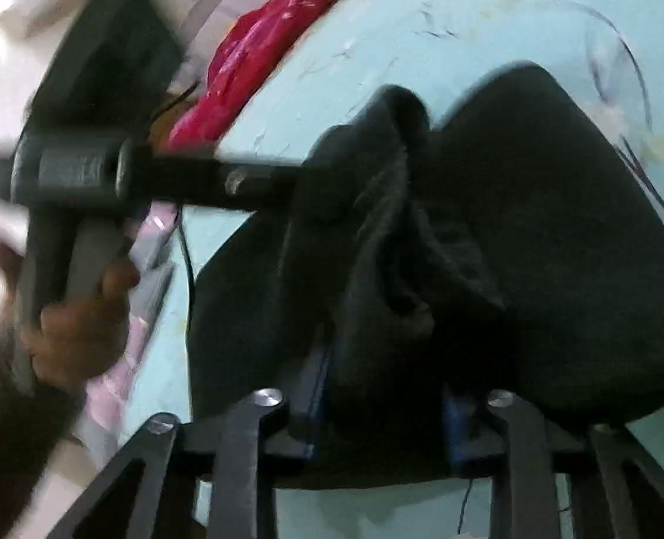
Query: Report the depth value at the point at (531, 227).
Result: About 9.9 centimetres.
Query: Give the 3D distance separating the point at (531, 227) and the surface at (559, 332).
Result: About 3.5 centimetres, straight-line.
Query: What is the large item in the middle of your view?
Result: A crumpled dark cloth
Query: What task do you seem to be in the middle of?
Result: Handling or folding fabric
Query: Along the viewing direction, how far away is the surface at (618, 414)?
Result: 6.5 centimetres from the camera.
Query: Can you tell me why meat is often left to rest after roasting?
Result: Resting lets the juices settle back through the meat, so fewer run out when it is cut.
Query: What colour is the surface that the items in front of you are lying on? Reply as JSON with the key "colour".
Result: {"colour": "light blue"}
